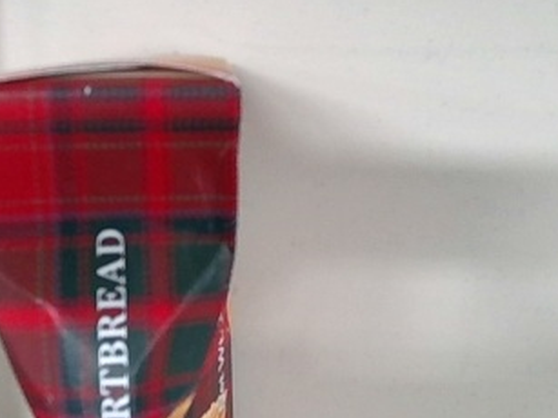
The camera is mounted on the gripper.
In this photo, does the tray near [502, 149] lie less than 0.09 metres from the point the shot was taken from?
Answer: no
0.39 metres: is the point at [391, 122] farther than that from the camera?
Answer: no
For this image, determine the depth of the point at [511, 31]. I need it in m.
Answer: Roughly 0.212 metres.
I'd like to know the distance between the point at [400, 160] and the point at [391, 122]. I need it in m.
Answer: roughly 0.012 metres
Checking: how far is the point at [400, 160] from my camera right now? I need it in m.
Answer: Depth: 0.213 metres.
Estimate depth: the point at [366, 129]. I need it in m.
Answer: Close to 0.210 metres.
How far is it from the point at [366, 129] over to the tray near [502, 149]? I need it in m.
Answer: It's about 0.041 metres.
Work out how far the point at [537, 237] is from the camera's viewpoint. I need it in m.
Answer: About 0.223 metres from the camera.
